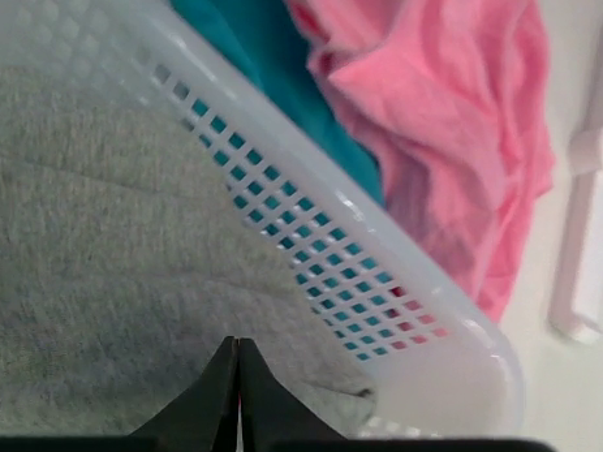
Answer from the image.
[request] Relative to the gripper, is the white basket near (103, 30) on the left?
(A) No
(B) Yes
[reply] (B)
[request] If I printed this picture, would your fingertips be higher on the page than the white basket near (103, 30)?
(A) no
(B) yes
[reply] (A)
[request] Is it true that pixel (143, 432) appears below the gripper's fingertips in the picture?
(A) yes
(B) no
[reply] (A)
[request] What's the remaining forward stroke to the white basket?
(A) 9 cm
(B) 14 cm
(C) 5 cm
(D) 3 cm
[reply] (B)
